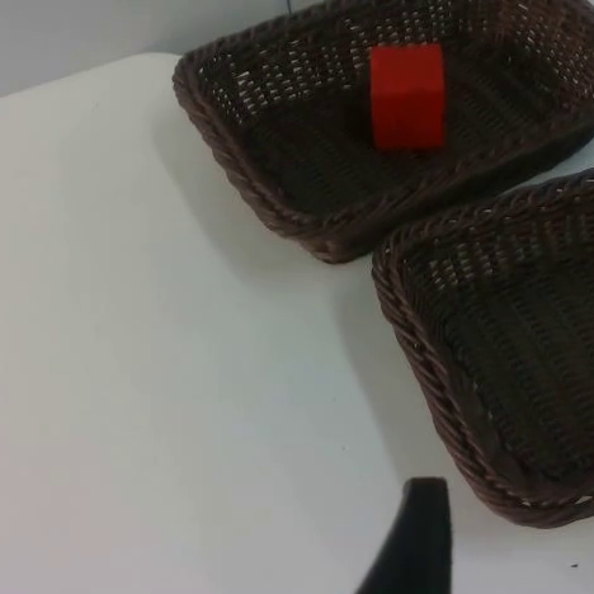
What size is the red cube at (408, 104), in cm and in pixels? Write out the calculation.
True size ≈ 6.7 cm
Edge pixels: (406, 46), (410, 147)
Apparent size = √((410 − 406)² + (147 − 46)²) = 101 px
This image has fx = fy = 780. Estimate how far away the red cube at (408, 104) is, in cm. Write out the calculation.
Distance from the camera = focal length × true size / apparent size = 780 × 6.7 / 101 = 51.7 cm
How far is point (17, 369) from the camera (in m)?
0.472
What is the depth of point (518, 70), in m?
0.604
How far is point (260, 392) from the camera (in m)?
0.464
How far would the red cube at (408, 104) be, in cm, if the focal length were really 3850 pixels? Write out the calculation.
Distance from the camera = focal length × true size / apparent size = 3850 × 6.7 / 101 = 255.4 cm
